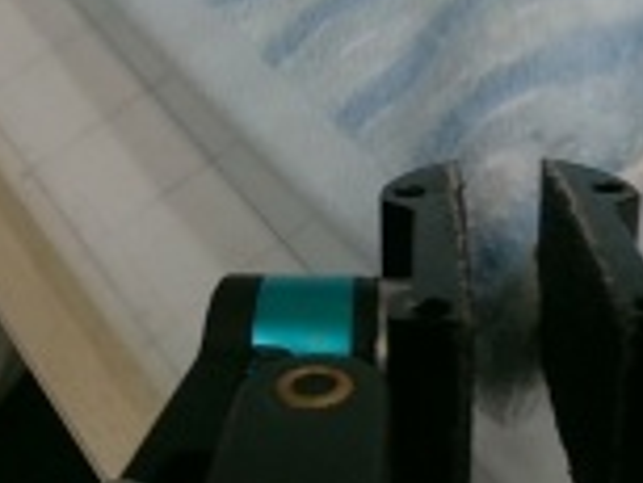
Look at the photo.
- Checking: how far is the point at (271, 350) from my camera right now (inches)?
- 3.2 in
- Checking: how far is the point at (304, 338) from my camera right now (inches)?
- 3.2 in
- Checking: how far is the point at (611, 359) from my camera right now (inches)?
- 3.0 in
